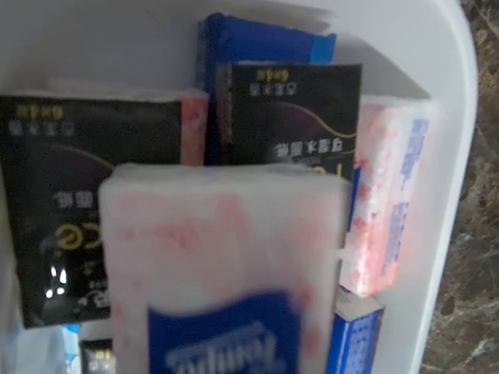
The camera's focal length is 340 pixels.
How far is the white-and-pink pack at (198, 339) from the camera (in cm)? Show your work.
Physical span ~ 4.6 cm
Opposite edges: (113, 339), (328, 339)
Apparent span = 328 - 113 = 215 px
Distance = focal length * physical span / apparent span = 340 * 4.6 / 215 = 7.3 cm
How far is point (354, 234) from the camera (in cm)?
13.7
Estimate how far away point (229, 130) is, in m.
0.103
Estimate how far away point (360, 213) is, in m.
0.134
